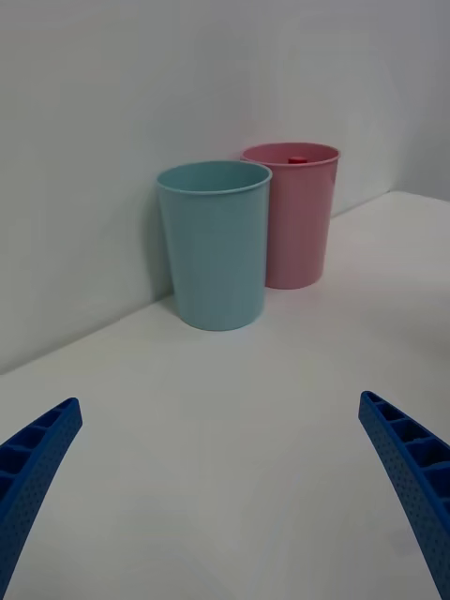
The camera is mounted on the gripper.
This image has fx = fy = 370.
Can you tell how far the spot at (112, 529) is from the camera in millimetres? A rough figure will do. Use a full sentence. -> In camera coordinates, the spot at (112, 529) has a depth of 338 mm.
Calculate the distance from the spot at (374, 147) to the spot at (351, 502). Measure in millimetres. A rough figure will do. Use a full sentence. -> The spot at (374, 147) and the spot at (351, 502) sit about 849 mm from each other.
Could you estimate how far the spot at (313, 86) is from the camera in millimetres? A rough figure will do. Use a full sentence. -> From where the picture was taken, the spot at (313, 86) is about 693 mm away.
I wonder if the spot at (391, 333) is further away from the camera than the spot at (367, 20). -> No
